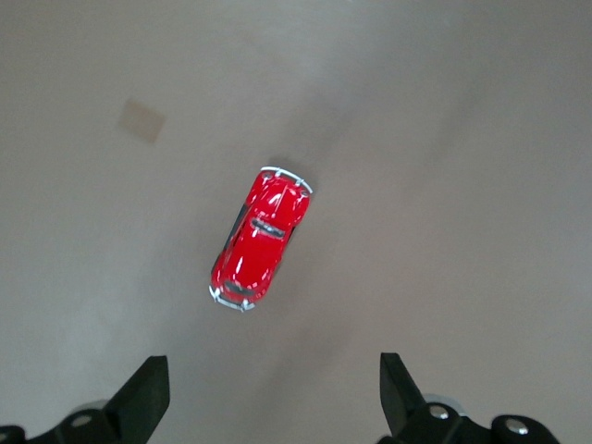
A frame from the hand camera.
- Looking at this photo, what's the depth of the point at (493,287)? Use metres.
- 0.328 m.
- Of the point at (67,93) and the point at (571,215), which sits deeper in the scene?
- The point at (571,215).
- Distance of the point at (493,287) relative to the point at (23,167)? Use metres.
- 0.401 m.
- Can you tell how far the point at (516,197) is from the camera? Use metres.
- 0.312 m.
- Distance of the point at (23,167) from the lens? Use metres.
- 0.262 m.
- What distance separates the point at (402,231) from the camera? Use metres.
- 0.306 m.
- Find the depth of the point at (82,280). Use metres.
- 0.284 m.
